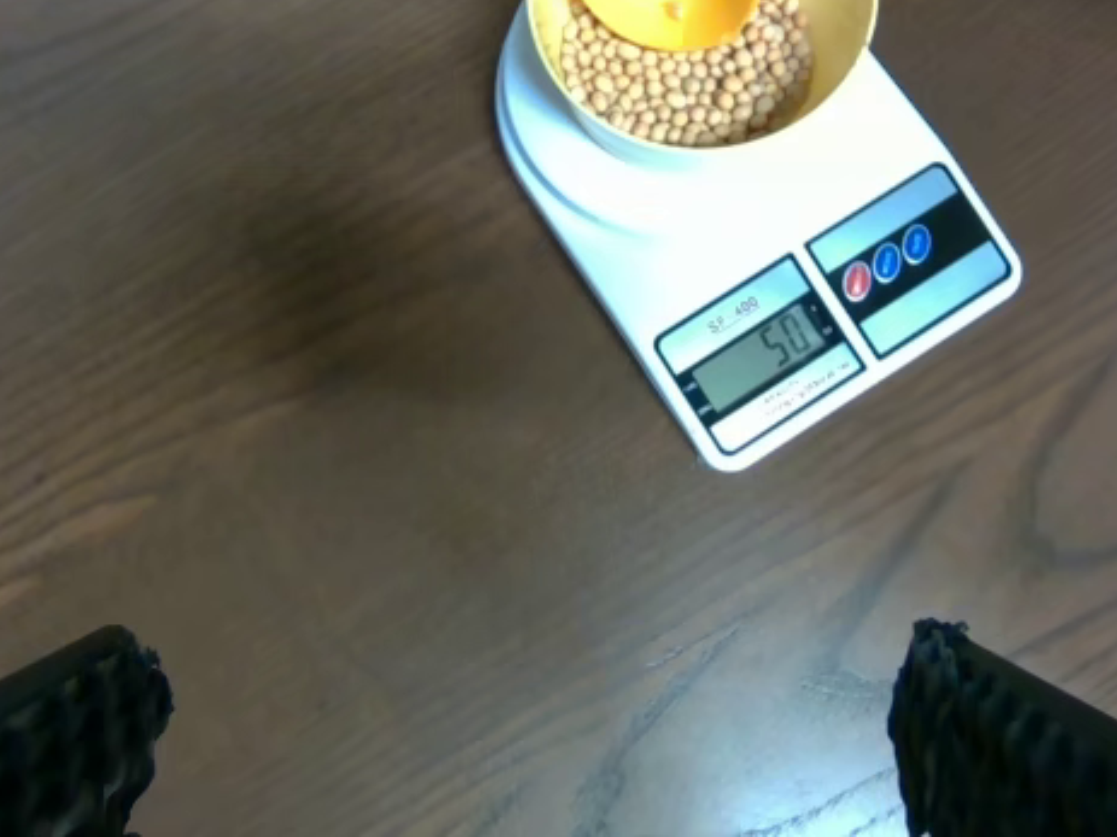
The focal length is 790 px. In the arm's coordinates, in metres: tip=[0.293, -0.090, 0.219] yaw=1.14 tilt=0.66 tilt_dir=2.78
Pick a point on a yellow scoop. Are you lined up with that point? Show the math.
Yellow scoop: pixel (676, 8)
Where the gripper would land, going straight down: (563, 601)
Error right in the image: about 0.043 m
Error up in the image: about 0.211 m
Image right, in the arm's axes = (cos(yaw), sin(yaw)) = (cos(1.14), sin(1.14)) = (0.418, 0.909)
Image up, in the arm's axes = (-sin(yaw), cos(yaw)) = (-0.909, 0.418)
Move = error right * image right + error up * image up = 0.043 * (0.418, 0.909) + 0.211 * (-0.909, 0.418) = (-0.174, 0.127) m
New position = tip + move = (0.293, -0.090) + (-0.174, 0.127) = (0.119, 0.037) m
Length of the move = sqrt((-0.174)^2 + 0.127^2) = 0.215 m
Lined up (within 0.02 m)? 0.215 >= 0.02, so no
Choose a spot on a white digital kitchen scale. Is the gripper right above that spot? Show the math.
White digital kitchen scale: pixel (787, 271)
Where the gripper would land, going straight down: (563, 601)
Error right in the image: about 0.089 m
Error up in the image: about 0.129 m
Image right, in the arm's axes = (cos(yaw), sin(yaw)) = (cos(1.14), sin(1.14)) = (0.418, 0.909)
Image up, in the arm's axes = (-sin(yaw), cos(yaw)) = (-0.909, 0.418)
Move = error right * image right + error up * image up = 0.089 * (0.418, 0.909) + 0.129 * (-0.909, 0.418) = (-0.080, 0.135) m
New position = tip + move = (0.293, -0.090) + (-0.080, 0.135) = (0.213, 0.045) m
Length of the move = sqrt((-0.080)^2 + 0.135^2) = 0.157 m
Lined up (within 0.02 m)? 0.157 >= 0.02, so no
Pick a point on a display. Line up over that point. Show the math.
Display: pixel (782, 341)
Where the gripper would land, going straight down: (563, 601)
Error right in the image: about 0.087 m
Error up in the image: about 0.102 m
Image right, in the arm's axes = (cos(yaw), sin(yaw)) = (cos(1.14), sin(1.14)) = (0.418, 0.909)
Image up, in the arm's axes = (-sin(yaw), cos(yaw)) = (-0.909, 0.418)
Move = error right * image right + error up * image up = 0.087 * (0.418, 0.909) + 0.102 * (-0.909, 0.418) = (-0.056, 0.122) m
New position = tip + move = (0.293, -0.090) + (-0.056, 0.122) = (0.237, 0.032) m
Length of the move = sqrt((-0.056)^2 + 0.122^2) = 0.134 m
Already lined up (within 0.02 m)? 0.134 >= 0.02, so no
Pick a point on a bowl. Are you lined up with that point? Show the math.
Bowl: pixel (852, 20)
Where the gripper would land, going straight down: (563, 601)
Error right in the image: about 0.104 m
Error up in the image: about 0.203 m
Image right, in the arm's axes = (cos(yaw), sin(yaw)) = (cos(1.14), sin(1.14)) = (0.418, 0.909)
Image up, in the arm's axes = (-sin(yaw), cos(yaw)) = (-0.909, 0.418)
Move = error right * image right + error up * image up = 0.104 * (0.418, 0.909) + 0.203 * (-0.909, 0.418) = (-0.141, 0.179) m
New position = tip + move = (0.293, -0.090) + (-0.141, 0.179) = (0.152, 0.089) m
Length of the move = sqrt((-0.141)^2 + 0.179^2) = 0.228 m
Lined up (within 0.02 m)? 0.228 >= 0.02, so no
